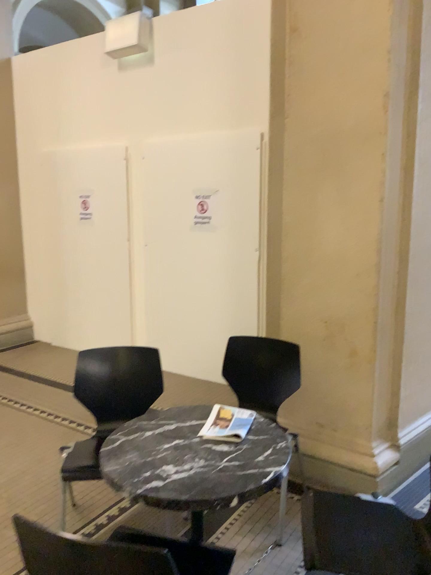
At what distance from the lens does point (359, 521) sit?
65.9 inches

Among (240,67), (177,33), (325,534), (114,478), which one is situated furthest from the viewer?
(177,33)

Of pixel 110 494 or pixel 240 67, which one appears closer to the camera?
pixel 110 494

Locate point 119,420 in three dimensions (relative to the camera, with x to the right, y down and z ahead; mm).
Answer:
(-483, 665, 2383)

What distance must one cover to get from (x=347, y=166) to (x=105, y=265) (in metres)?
2.96

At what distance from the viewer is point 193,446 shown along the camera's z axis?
1.63 meters

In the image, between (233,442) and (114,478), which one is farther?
(233,442)

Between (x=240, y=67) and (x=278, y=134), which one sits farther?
(x=240, y=67)

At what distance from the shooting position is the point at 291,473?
2719mm

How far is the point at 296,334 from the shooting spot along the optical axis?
8.89ft

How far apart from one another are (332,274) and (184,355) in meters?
2.14

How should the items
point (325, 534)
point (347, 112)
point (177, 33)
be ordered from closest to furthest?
point (325, 534) < point (347, 112) < point (177, 33)

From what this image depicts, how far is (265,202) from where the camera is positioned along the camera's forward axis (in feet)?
11.1

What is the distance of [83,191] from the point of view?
482 cm

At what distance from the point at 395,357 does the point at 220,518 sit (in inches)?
49.1

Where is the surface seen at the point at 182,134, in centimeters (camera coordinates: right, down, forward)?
(-29, -128, 409)

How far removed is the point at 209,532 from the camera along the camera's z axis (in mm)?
2229

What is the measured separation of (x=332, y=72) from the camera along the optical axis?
2.39 meters

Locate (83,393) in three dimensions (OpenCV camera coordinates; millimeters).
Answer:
(-664, 534, 2391)

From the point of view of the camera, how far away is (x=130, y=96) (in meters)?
4.35

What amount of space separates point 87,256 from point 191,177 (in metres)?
1.51

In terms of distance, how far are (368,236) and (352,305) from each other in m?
0.37

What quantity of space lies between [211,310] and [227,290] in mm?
249
